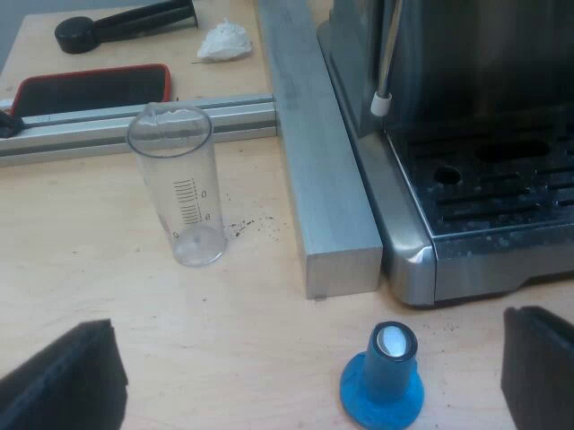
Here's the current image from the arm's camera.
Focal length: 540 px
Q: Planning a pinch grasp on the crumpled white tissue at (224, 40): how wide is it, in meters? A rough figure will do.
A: 0.05 m
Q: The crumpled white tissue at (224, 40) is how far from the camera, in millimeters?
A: 577 mm
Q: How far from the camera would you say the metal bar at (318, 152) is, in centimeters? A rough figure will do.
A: 41 cm
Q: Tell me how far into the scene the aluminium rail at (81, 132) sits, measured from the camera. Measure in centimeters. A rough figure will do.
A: 47 cm
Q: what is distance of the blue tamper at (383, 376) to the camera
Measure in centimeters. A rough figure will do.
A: 29 cm
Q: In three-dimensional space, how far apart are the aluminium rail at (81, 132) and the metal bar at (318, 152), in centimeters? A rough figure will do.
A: 21 cm
